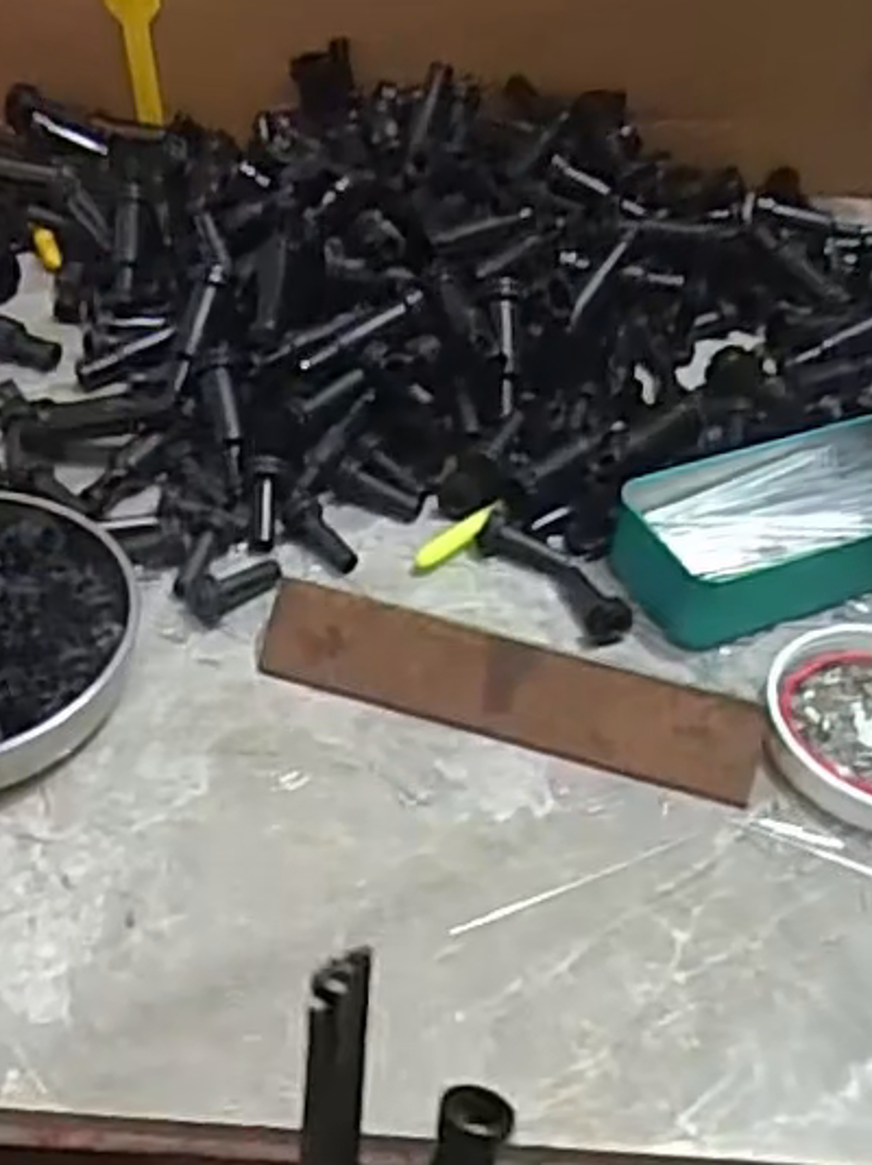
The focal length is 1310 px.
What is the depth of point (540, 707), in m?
0.455
